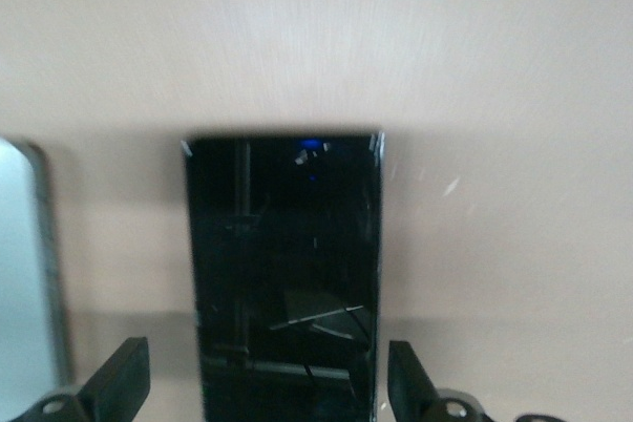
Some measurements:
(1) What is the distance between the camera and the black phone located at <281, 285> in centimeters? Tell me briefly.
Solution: The black phone located at <281, 285> appears at a camera distance of 15.2cm.
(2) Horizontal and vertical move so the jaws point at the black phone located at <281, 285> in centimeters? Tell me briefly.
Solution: You point straight at the black phone located at <281, 285> after moving 0.4cm right and 3.0cm up.
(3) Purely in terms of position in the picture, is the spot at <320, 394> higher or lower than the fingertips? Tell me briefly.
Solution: The spot at <320, 394> is lower in the picture.
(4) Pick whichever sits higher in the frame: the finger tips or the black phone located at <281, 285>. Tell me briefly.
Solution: In the frame, the black phone located at <281, 285> appears higher than the finger tips.
